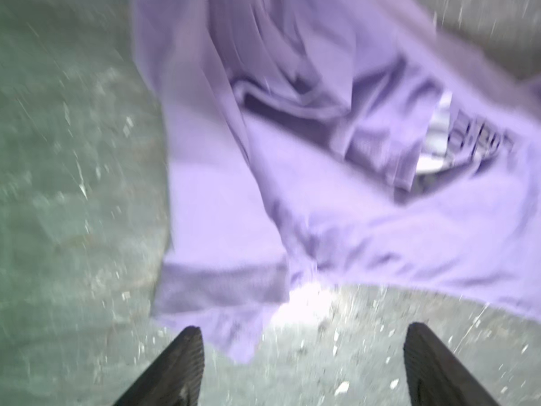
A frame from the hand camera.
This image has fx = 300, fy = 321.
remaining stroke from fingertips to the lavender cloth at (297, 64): 0.14 m
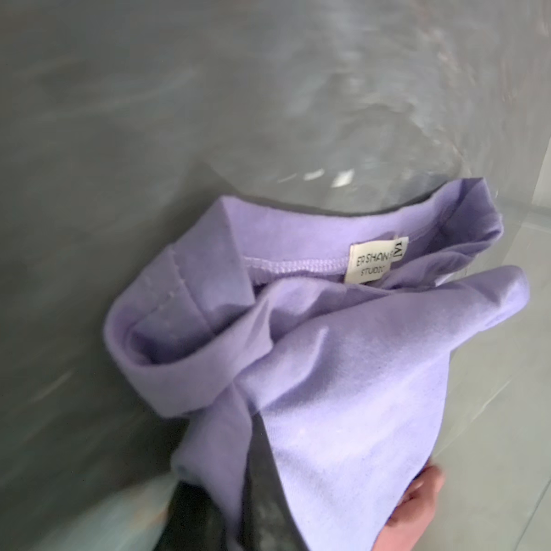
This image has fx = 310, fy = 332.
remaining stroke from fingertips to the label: 0.05 m
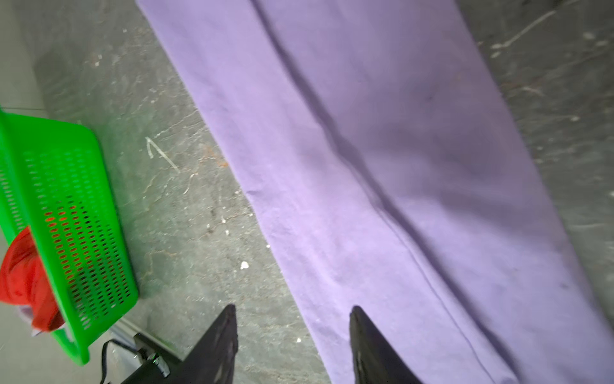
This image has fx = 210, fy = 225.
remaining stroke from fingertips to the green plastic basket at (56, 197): 0.19 m
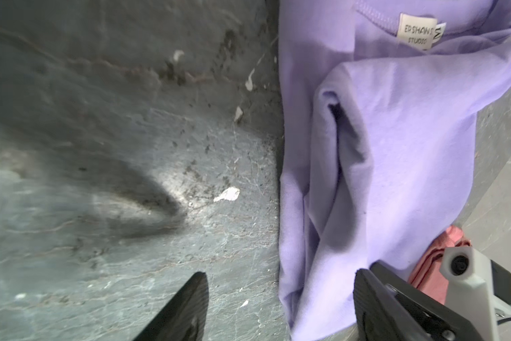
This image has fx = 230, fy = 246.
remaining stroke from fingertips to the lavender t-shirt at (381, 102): 0.05 m
